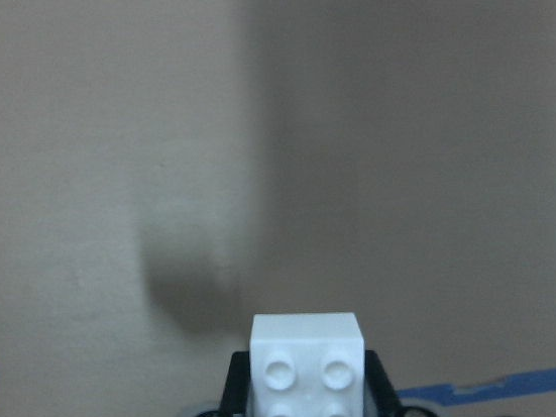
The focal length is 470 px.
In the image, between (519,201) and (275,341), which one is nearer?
(275,341)

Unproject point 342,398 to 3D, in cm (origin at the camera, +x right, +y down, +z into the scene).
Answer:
(1.9, 5.5, 13.6)

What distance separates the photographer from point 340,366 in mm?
135

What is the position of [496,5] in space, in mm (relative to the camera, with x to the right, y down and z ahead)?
(78, -73, 170)

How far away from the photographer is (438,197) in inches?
6.96

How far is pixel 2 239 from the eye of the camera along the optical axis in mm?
164

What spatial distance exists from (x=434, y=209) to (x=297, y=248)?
54 millimetres

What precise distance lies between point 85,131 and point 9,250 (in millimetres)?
51

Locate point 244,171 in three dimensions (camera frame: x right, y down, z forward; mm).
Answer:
(-12, -14, 169)

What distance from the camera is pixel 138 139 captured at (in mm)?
164

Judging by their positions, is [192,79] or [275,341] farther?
[192,79]

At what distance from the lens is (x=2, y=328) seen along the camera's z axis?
16.8 centimetres

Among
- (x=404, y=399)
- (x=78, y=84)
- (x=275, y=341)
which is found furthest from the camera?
(x=404, y=399)

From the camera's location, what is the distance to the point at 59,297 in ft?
0.55

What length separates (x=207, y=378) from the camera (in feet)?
0.58

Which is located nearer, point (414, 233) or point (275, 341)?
point (275, 341)

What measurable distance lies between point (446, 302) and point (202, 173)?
0.346 ft

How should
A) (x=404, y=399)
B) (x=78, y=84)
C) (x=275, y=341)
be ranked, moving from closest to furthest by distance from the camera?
(x=275, y=341), (x=78, y=84), (x=404, y=399)

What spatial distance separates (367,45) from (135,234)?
0.11m

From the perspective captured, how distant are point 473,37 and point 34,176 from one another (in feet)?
0.54

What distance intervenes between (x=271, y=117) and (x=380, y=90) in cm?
4.1

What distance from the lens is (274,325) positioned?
14.5cm

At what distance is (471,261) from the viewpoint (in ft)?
0.59
